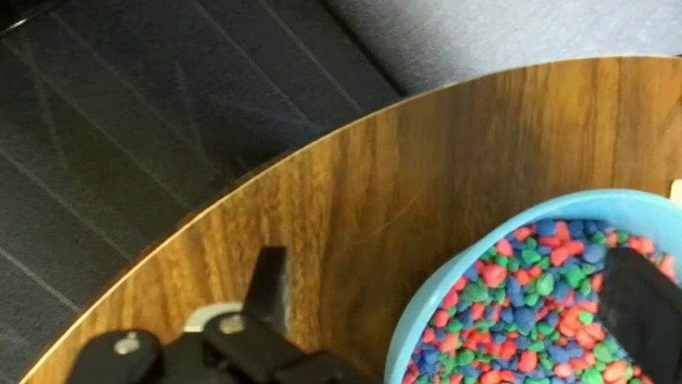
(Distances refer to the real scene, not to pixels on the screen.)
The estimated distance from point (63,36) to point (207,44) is 27 cm.
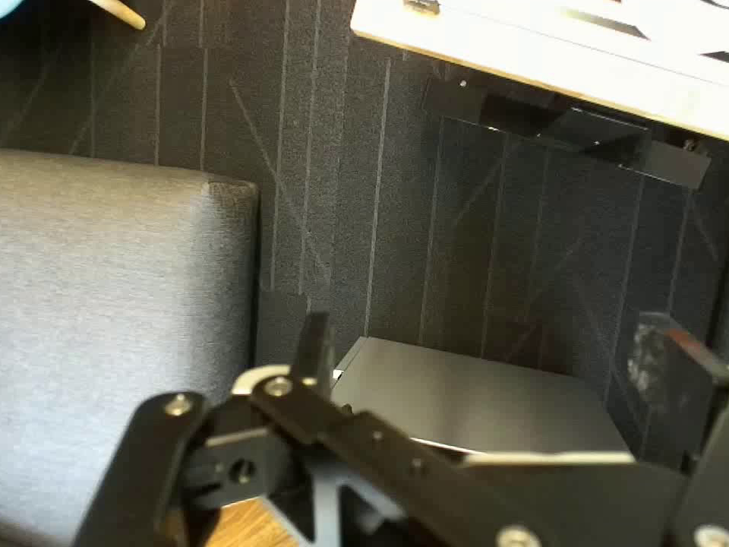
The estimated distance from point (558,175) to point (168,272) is 88 cm.
